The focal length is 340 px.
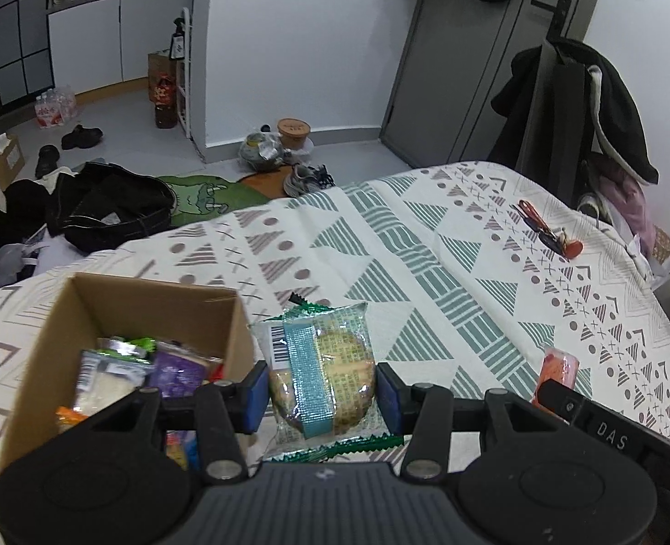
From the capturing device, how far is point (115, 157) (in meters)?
1.253

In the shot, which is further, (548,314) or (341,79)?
(341,79)

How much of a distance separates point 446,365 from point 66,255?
901 millimetres

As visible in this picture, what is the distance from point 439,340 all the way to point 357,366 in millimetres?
247

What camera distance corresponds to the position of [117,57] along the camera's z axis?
5.142 ft

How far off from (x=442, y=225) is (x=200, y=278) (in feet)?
1.156

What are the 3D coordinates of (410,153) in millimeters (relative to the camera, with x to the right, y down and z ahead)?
(377, -594, 1604)

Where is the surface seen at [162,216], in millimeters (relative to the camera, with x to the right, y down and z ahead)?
(-508, -170, 907)

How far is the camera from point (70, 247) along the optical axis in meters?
0.702

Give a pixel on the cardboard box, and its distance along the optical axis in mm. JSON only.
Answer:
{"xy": [144, 303], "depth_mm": 242}

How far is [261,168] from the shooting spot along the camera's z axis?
4.214 feet

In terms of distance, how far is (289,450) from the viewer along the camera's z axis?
0.130 meters

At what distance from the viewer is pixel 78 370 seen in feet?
0.743

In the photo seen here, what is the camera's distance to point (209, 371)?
0.905 ft

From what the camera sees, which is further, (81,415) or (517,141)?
(517,141)

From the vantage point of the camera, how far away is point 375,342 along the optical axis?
34.5 centimetres

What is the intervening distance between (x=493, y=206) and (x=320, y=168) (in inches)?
27.60

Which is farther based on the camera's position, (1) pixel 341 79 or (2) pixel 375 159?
(2) pixel 375 159
